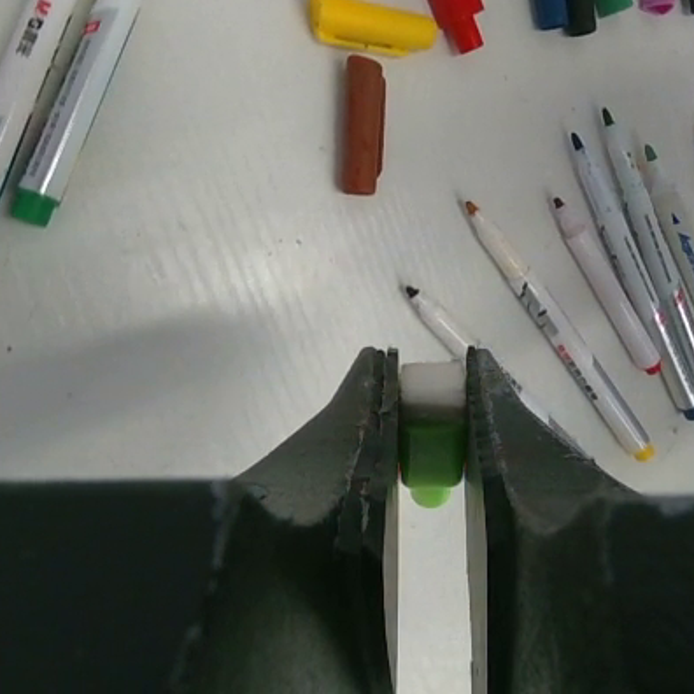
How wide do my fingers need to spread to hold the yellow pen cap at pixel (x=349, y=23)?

1.4 cm.

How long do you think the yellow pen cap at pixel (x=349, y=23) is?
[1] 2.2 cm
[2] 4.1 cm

[2] 4.1 cm

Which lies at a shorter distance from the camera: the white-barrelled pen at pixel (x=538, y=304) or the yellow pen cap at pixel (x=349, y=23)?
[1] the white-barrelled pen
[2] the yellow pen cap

[2] the yellow pen cap

